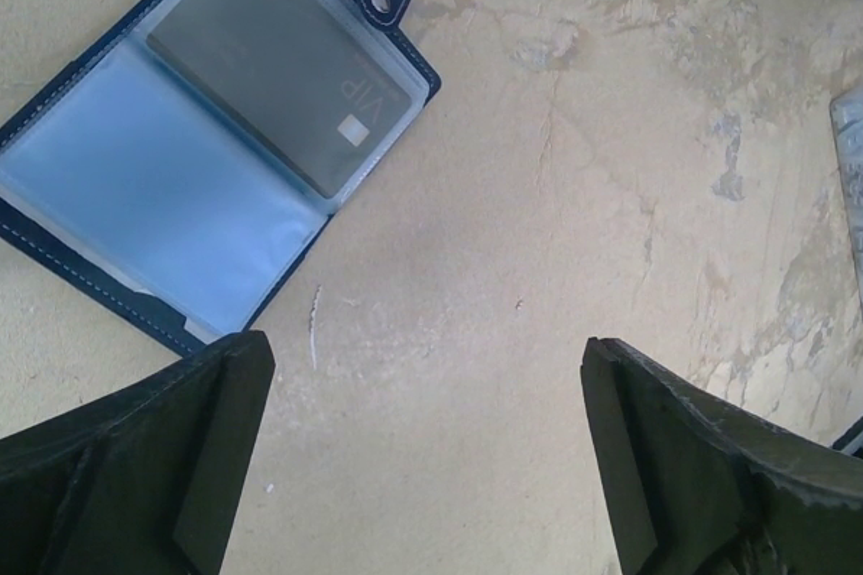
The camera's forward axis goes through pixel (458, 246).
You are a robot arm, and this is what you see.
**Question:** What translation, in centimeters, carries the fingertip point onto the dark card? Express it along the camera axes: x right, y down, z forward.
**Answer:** -6.6, -9.9, 7.3

